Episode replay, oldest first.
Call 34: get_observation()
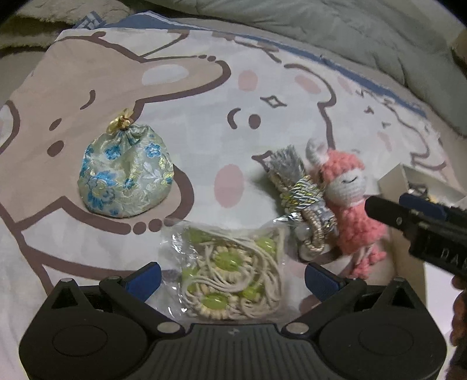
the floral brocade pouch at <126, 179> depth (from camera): 16.5 cm
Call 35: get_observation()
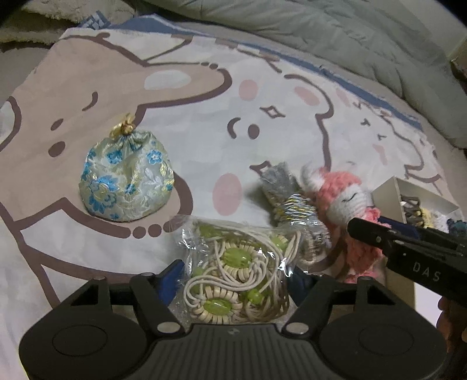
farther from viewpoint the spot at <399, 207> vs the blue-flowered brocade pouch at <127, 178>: The spot at <399, 207>
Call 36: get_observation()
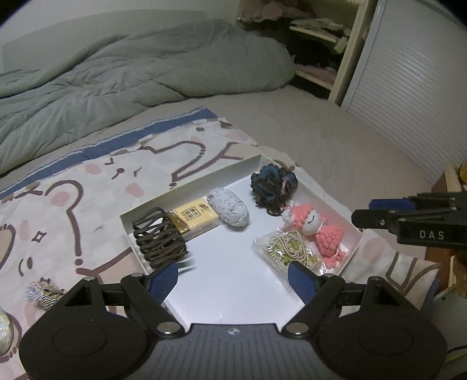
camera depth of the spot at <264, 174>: 40.9 cm
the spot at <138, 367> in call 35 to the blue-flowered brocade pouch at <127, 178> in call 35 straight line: 16.1 cm
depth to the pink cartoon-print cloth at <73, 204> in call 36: 34.3 cm
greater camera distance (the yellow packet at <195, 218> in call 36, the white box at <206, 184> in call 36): The white box
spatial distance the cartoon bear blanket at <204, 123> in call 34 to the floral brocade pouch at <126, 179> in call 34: 11.2 cm
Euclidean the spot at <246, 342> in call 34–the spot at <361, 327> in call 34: 3.7 cm
